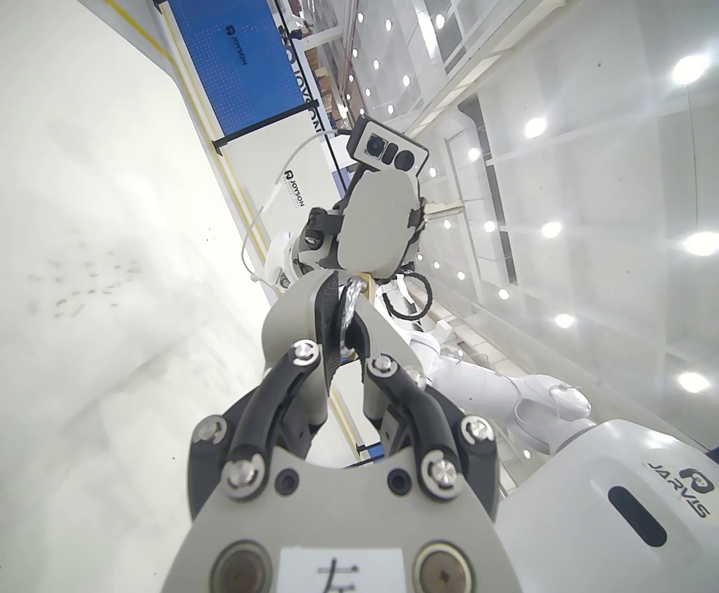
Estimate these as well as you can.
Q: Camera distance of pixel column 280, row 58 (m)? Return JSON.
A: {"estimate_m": 2.43}
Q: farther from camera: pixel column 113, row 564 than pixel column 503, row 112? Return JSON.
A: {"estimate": false}
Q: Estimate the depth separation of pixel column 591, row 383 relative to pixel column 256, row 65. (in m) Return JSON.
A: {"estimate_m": 1.80}
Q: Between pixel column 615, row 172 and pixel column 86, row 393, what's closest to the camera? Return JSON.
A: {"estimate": "pixel column 86, row 393"}
